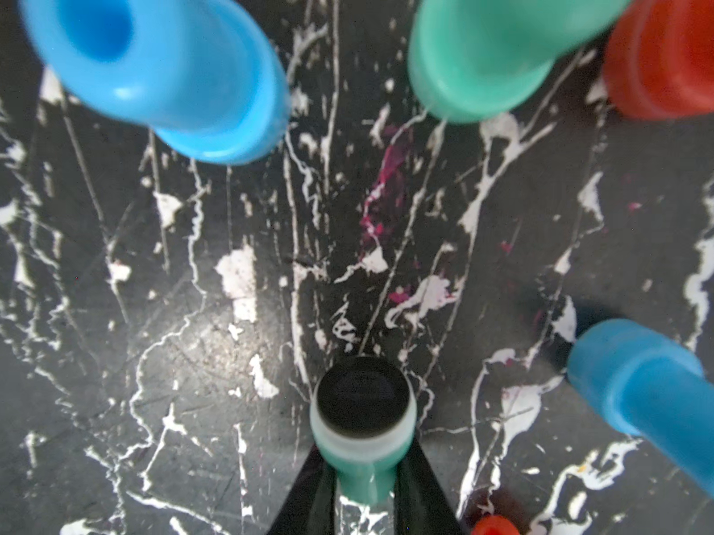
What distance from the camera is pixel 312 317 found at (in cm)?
8.4

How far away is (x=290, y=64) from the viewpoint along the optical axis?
2.64 inches

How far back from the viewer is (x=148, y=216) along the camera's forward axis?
0.250ft

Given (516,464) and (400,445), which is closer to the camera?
(400,445)

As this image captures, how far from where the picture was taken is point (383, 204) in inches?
2.97

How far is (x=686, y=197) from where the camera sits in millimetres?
75

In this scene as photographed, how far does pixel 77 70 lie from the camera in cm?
3.4

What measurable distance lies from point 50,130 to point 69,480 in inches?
3.96

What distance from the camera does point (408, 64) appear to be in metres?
0.067

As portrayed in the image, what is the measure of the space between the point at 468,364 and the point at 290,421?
0.187 feet

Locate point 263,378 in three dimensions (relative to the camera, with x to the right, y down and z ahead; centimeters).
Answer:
(-2.8, 3.1, 8.9)

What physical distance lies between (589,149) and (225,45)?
0.081 m

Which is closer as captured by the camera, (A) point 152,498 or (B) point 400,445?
(B) point 400,445

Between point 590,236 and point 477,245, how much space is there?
3.1cm

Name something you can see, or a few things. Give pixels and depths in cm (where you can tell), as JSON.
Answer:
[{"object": "desk", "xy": [183, 277], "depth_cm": 8.1}, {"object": "teal stamp", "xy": [362, 417]}, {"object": "blue stamp", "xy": [159, 78], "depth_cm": 3.5}]

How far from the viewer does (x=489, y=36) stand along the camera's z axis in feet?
0.138

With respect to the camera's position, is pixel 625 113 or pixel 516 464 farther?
pixel 516 464

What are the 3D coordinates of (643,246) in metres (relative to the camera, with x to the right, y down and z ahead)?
(0.078, -0.005, 0.079)
